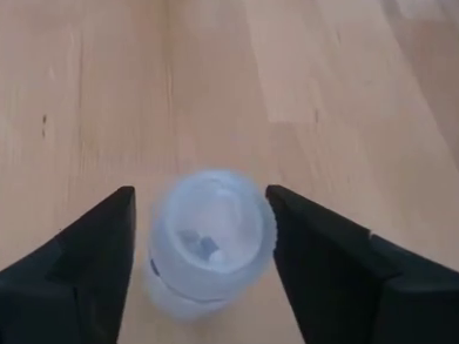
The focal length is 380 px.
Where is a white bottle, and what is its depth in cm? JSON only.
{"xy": [211, 245], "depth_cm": 9.5}
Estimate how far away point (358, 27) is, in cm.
23.5
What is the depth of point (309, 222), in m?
0.08
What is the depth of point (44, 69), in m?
0.19
